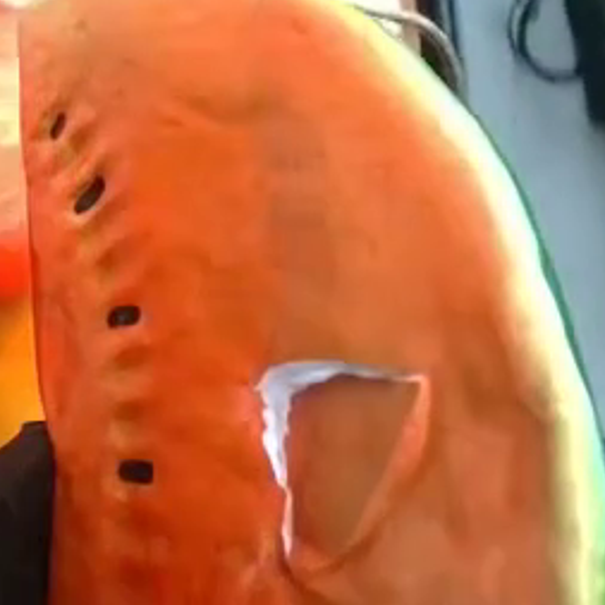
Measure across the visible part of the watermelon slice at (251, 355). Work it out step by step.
Physical span ≈ 6.1 cm
Opposite edges: (39, 362), (569, 345)
Span in pixels = √((569 - 39)² + (362 - 345)²) = 530 px
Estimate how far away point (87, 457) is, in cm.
9.1
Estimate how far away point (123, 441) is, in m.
0.089
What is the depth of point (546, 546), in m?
0.071
